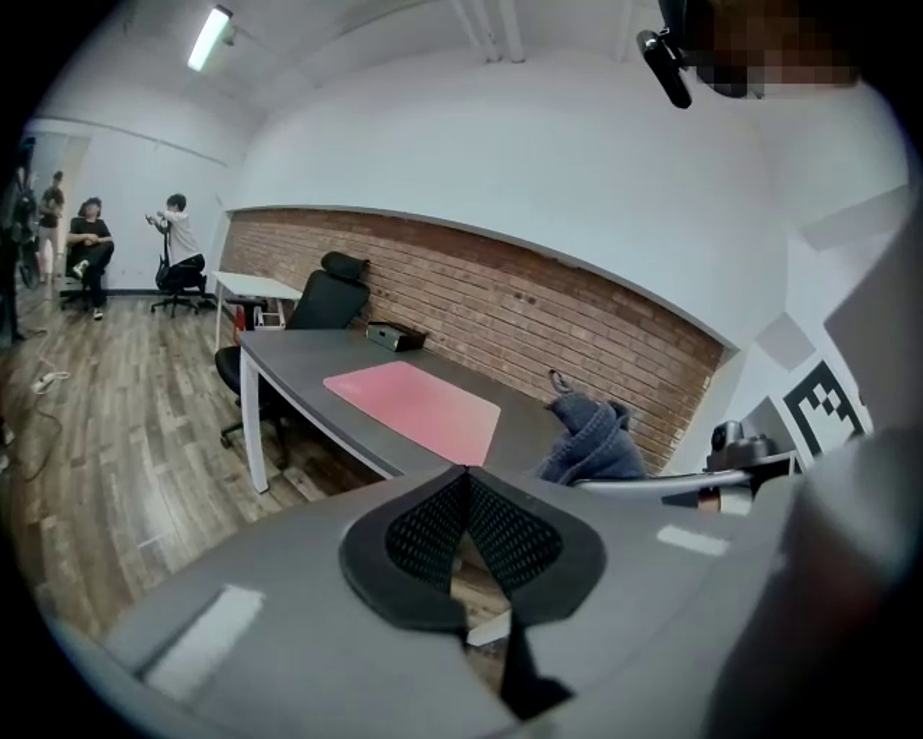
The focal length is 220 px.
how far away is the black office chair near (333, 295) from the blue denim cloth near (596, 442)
146.9 centimetres.
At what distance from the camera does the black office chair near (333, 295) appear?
119.1 centimetres.
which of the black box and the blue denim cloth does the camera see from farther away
The black box.
